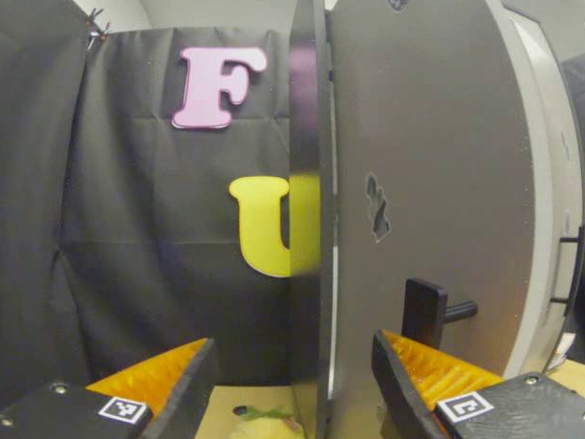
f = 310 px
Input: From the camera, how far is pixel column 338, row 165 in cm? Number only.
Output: 37.9
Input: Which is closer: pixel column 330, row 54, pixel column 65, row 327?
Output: pixel column 330, row 54
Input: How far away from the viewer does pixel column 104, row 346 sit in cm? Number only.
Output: 79.8
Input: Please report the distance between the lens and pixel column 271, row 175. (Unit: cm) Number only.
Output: 88.0
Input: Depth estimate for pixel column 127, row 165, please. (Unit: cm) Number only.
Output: 82.9
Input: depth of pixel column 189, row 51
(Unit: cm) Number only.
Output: 83.2
